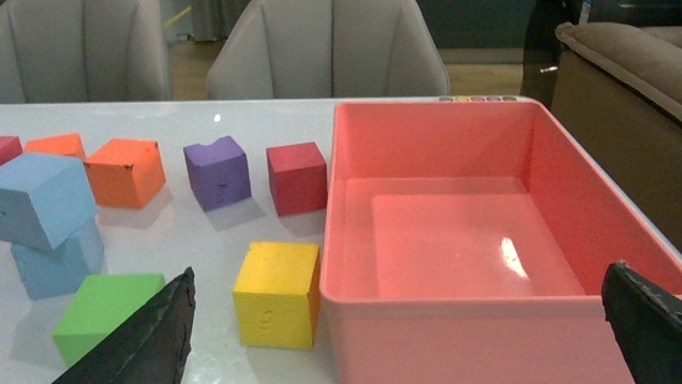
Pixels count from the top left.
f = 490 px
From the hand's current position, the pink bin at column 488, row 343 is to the right.
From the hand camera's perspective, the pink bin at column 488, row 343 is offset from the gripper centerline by 196 millimeters down.
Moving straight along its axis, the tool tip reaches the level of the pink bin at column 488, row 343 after 151 millimeters.
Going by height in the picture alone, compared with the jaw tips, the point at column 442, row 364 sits lower.
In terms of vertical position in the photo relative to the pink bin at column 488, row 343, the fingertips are further up.
